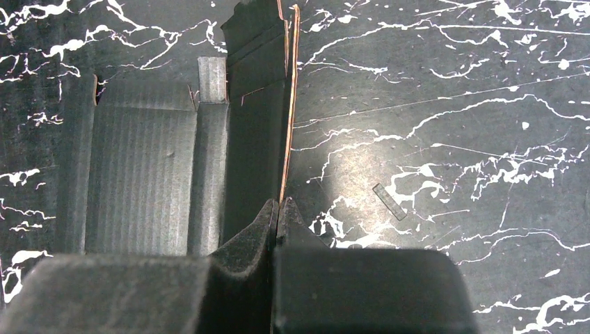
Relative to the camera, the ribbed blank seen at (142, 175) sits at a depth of 23.2 centimeters.
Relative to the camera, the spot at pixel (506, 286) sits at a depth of 20.6 centimeters.
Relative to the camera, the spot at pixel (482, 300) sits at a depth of 20.7 centimeters.
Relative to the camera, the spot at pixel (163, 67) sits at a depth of 23.3 centimeters.
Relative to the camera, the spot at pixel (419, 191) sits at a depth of 21.3 centimeters.
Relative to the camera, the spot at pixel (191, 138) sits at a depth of 22.9 centimeters.
